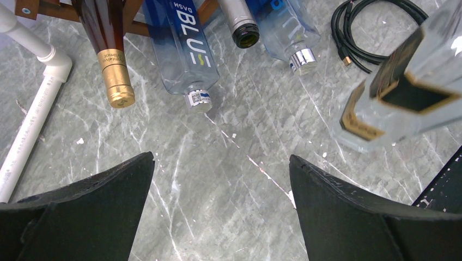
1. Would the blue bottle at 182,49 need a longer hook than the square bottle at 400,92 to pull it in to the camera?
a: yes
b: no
a: yes
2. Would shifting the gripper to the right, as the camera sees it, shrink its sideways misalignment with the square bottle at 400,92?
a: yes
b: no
a: yes
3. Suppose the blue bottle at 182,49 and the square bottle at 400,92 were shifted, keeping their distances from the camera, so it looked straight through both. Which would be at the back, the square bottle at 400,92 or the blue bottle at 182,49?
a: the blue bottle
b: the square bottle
a: the blue bottle
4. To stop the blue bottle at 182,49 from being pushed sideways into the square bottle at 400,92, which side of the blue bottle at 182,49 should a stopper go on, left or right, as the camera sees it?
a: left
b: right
b: right
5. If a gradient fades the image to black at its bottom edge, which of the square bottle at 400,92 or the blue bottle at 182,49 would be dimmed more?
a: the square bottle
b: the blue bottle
a: the square bottle
